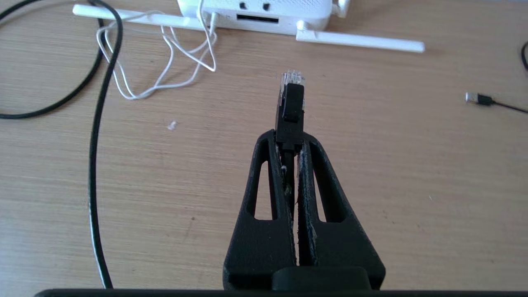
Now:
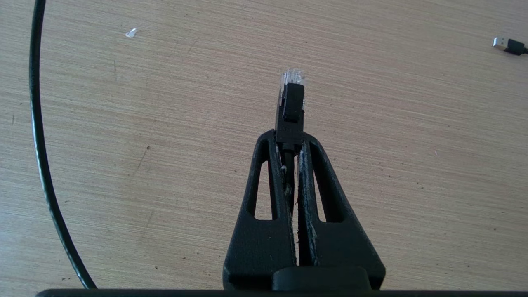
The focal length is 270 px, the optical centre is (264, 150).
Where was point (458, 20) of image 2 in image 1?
[433, 81]
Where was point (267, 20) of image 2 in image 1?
[276, 100]
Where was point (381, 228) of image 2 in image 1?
[391, 269]
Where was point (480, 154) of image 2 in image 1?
[469, 195]
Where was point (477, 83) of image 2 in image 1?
[458, 133]
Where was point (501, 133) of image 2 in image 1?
[484, 175]
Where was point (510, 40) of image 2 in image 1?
[478, 95]
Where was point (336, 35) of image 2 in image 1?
[334, 106]
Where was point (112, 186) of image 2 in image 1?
[164, 252]
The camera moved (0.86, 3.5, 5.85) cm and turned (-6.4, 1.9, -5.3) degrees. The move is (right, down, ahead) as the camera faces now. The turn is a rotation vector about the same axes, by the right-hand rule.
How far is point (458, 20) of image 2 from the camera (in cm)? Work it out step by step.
Match in image 1: (433, 81)
Lens distortion: small
Corrected for the turn = (433, 81) rotated by (6.4, -1.9, 5.3) degrees = (433, 66)
Disparity in y = 66 - 20 = 46 px
Pixels from centre = 66 - 150 = -84 px
Depth = (focal length * move down - pixels from centre * move ahead) / disparity = (270 * 3.5 - (-84) * 5.85) / 46 = (945 - (-491.4)) / 46 = 1436.4 / 46 = 31.2 cm
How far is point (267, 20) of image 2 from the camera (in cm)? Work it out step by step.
Match in image 1: (276, 100)
Lens distortion: small
Corrected for the turn = (276, 100) rotated by (6.4, -1.9, 5.3) degrees = (273, 69)
Disparity in y = 69 - 20 = 49 px
Pixels from centre = 69 - 150 = -81 px
Depth = (focal length * move down - pixels from centre * move ahead) / disparity = (270 * 3.5 - (-81) * 5.85) / 49 = (945 - (-473.85)) / 49 = 1418.85 / 49 = 29.0 cm
